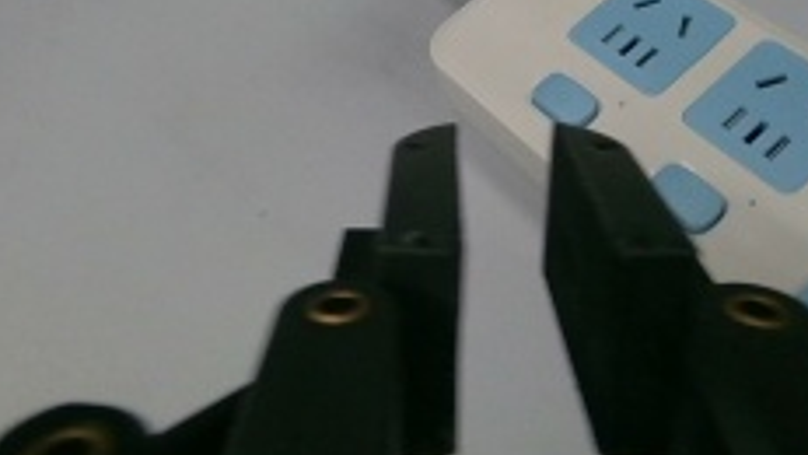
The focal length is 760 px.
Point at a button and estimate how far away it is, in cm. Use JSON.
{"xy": [697, 204], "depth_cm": 18.1}
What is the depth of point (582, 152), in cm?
9.7
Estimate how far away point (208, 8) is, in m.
0.312
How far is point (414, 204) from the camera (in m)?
0.087
